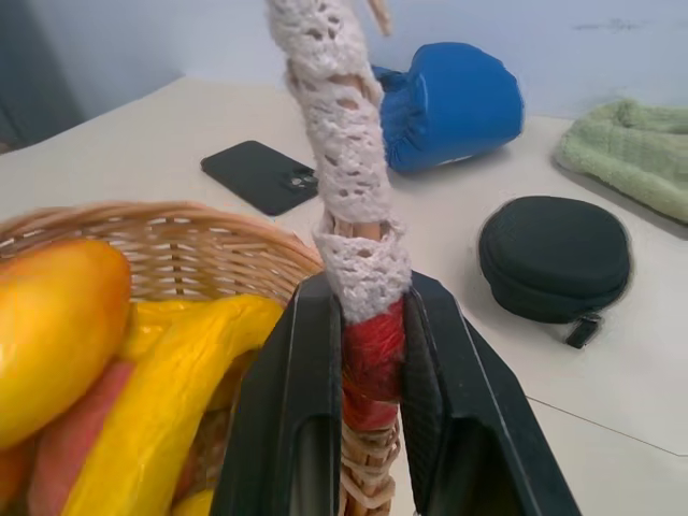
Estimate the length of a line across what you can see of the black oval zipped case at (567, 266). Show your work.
Real size ≈ 8.5 cm
Edges: (487, 221), (620, 296)
Size in pixels = √((620 − 487)² + (296 − 221)²) = 153 px
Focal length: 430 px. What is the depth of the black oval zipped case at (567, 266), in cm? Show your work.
Depth = focal length × real size ÷ size in pixels = 430 × 8.5 ÷ 153 = 23.9 cm
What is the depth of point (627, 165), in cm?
35.9
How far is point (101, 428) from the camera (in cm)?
14.1
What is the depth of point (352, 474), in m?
0.109
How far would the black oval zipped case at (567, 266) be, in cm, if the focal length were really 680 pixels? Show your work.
Depth = focal length × real size ÷ size in pixels = 680 × 8.5 ÷ 153 = 37.8 cm
